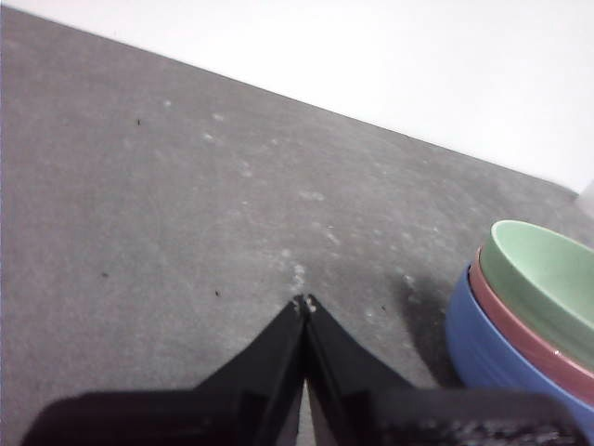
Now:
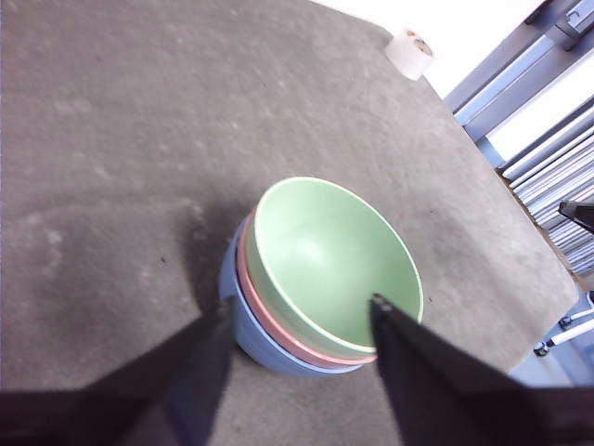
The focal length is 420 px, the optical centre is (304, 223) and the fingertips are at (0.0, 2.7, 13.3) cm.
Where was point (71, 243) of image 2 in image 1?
[310, 276]
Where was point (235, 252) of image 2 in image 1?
[467, 278]
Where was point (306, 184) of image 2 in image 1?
[542, 233]
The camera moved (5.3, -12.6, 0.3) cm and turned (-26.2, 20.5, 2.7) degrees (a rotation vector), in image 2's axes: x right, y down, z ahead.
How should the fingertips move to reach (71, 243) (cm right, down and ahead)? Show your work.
Match in image 1: (310, 276)
Lens distortion: small
Corrected for the turn = (310, 276) rotated by (26.2, -20.5, -2.7) degrees = (145, 77)
Parallax in y = 77 - 243 = -166 px
Pixels from centre = 77 - 223 = -146 px
Depth = (focal length · move down - pixels from centre · move ahead) / parallax = (420 · (-12.6) - (-146) · 0.3) / (-166) = (-5292 - (-43.8)) / (-166) = -5248.2 / (-166) = 31.6 cm
Right of the camera = (x - centre x) · depth / focal length = (71 - 304) · 31.6 / 420 = -17.5 cm
Down from the camera = (y - centre y) · depth / focal length = (243 - 223) · 31.6 / 420 = 1.5 cm
Offset = (right, down, depth) - fingertips = (-17.5, 1.5, 31.6) - (0.0, 2.7, 13.3) = (-17.5, -1.2, 18.3) cm
Between the fingers? no
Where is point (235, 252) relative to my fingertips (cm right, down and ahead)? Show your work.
Match in image 1: (467, 278)
Lens distortion: small
Corrected for the turn = (467, 278) rotated by (26.2, -20.5, -2.7) degrees = (308, 77)
Parallax in y = 77 - 252 = -175 px
Pixels from centre = 77 - 223 = -146 px
Depth = (focal length · move down - pixels from centre · move ahead) / parallax = (420 · (-12.6) - (-146) · 0.3) / (-175) = (-5292 - (-43.8)) / (-175) = -5248.2 / (-175) = 30.0 cm
Right of the camera = (x - centre x) · depth / focal length = (235 - 304) · 30.0 / 420 = -4.9 cm
Down from the camera = (y - centre y) · depth / focal length = (252 - 223) · 30.0 / 420 = 2.1 cm
Offset = (right, down, depth) - fingertips = (-4.9, 2.1, 30.0) - (0.0, 2.7, 13.3) = (-4.9, -0.6, 16.7) cm
Between the fingers? no
